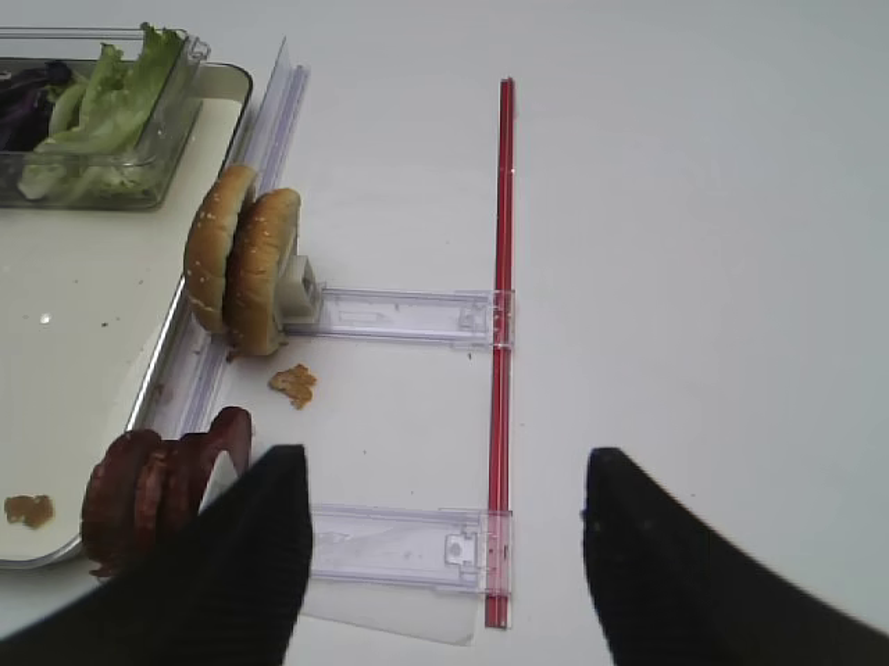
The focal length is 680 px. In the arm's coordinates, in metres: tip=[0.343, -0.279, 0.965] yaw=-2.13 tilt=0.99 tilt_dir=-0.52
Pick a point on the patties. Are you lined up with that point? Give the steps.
Patties: pixel (153, 484)
Going straight down, the gripper lands at: (470, 649)
Offset right in the picture ≈ -0.121 m
Offset up in the picture ≈ 0.048 m
Picture right, in the arm's axes = (cos(yaw), sin(yaw)) = (cos(-2.13), sin(-2.13)) = (-0.531, -0.848)
Picture up, in the arm's axes = (-sin(yaw), cos(yaw)) = (0.848, -0.531)
Move = offset right × picture right + offset up × picture up = -0.121 × (-0.531, -0.848) + 0.048 × (0.848, -0.531) = (0.105, 0.077) m
New position = tip + move = (0.343, -0.279) + (0.105, 0.077) = (0.448, -0.202) m
Length of the move = √(0.105² + 0.077²) = 0.130 m
Lined up (within 0.02 m)? 0.130 ≥ 0.02, so no
